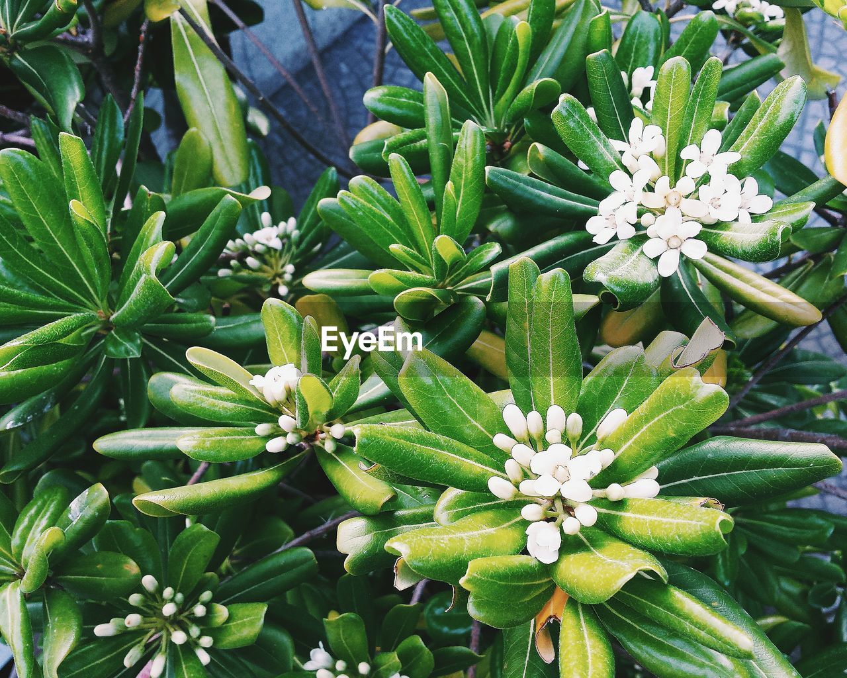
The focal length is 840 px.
Which is farther out, the rosette of leaves at [678, 135] or the cluster of flower buds at [559, 473]?
rosette of leaves
width check, the cluster of flower buds at [559, 473] vs 0.03 m: is it wider
Reply YES or NO.
YES
Determine whether the white flower cluster at [673, 201] is wider than 0.2 m. Reply YES or NO.
NO
Edge to edge, how wide is the rosette of leaves at [678, 135], in metres? A rough figure will do. Just the number.
0.15
